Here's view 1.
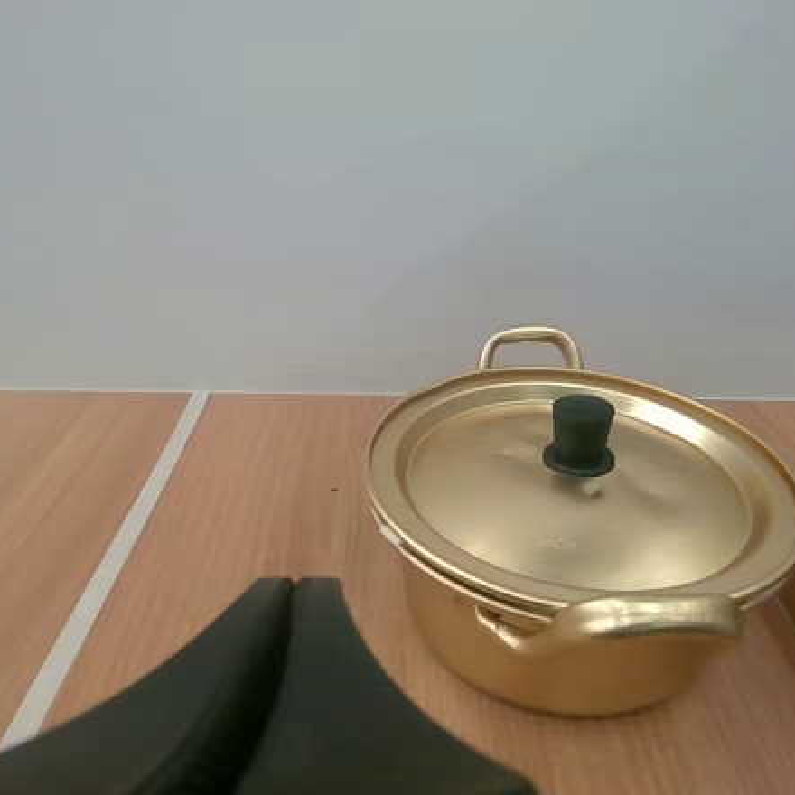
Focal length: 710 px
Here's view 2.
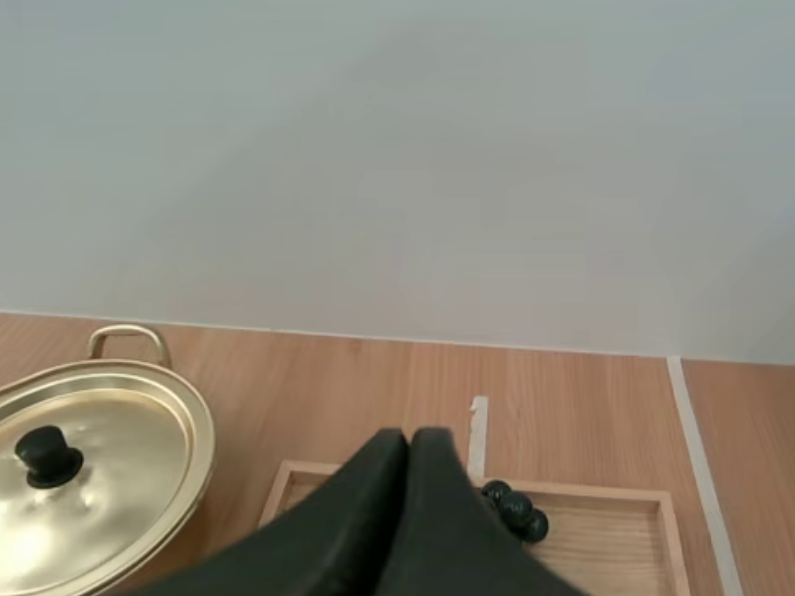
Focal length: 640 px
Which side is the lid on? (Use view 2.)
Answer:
Left.
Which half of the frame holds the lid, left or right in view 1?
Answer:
Right.
